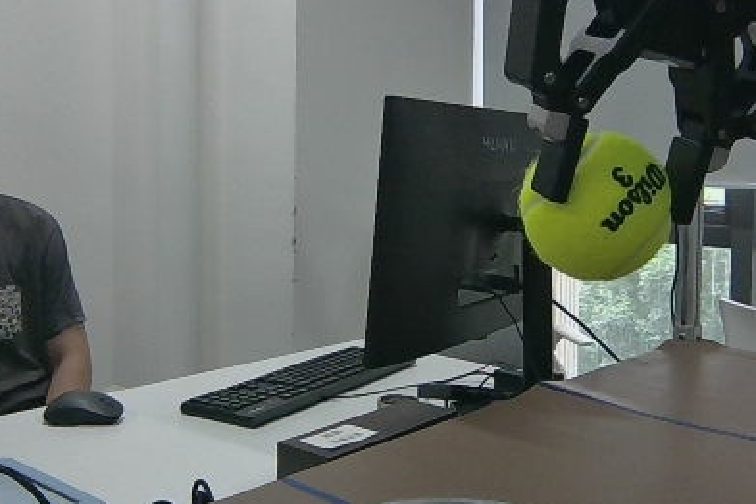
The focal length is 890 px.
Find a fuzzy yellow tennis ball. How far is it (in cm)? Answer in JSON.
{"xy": [612, 224], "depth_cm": 39.7}
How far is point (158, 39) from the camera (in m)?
2.505
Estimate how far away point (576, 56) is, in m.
0.385
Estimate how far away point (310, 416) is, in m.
1.283
